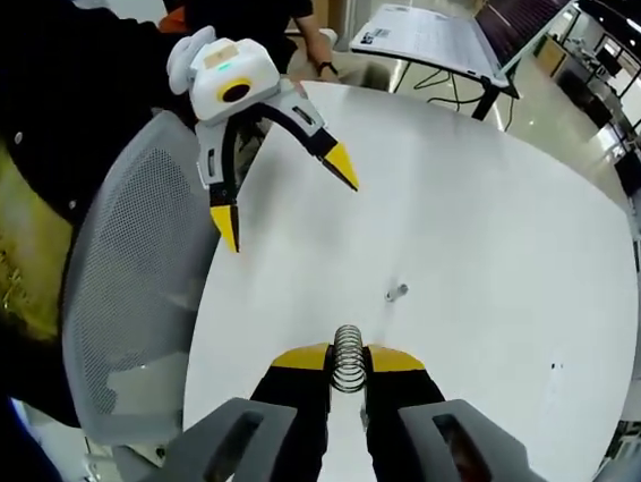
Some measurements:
Prompt: How far is the spot at <417, 104> located from the spot at <489, 127>? Report lengths in centimeters.
Response: 17.6

Prompt: What distance is the bare pin at <395, 294> from the camera at? Report lengths in centimeters.
Response: 24.1

Prompt: which is nearer, the spot at <199, 389> or the spot at <445, 176>
Response: spot at <199, 389>

Prompt: Say the depth of the spot at <528, 345>. Report lengths in centimeters.
Response: 24.3

